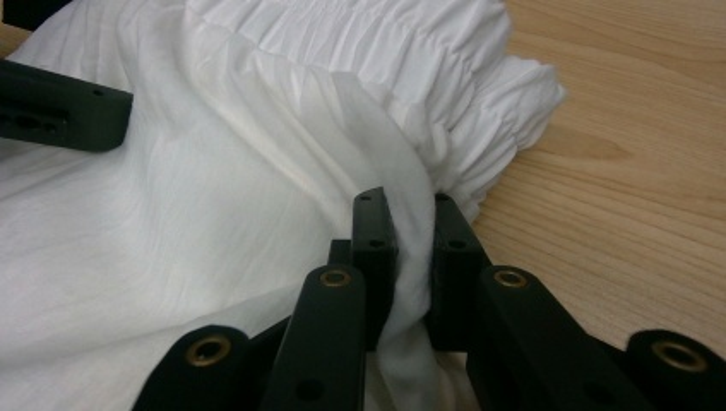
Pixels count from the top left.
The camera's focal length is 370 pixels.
Which sits further from the lens, the skirt near (410, 257) or the spot at (514, 178)? Tell me briefly.
Answer: My answer is the spot at (514, 178).
Which sits further from the lens, the spot at (326, 156) or the spot at (415, 321)? Tell me briefly.
Answer: My answer is the spot at (326, 156).
The spot at (142, 322) — depth? Tell me briefly.
Answer: 8.8 cm, roughly.
the depth at the spot at (192, 168)? Tell me briefly.
Answer: 10.2 cm, roughly.
Not the pixel distance, the real one: how far is the skirt near (410, 257) from the spot at (415, 321)? Tell me briefly.
Answer: It comes to 1.3 cm.
What's the depth of the spot at (291, 214) in this frame? Tell me briefly.
Answer: It's about 9.5 cm away.
At what distance from the camera does the spot at (17, 122) appear? Tell me briefly.
Answer: I'd estimate 9.4 cm.
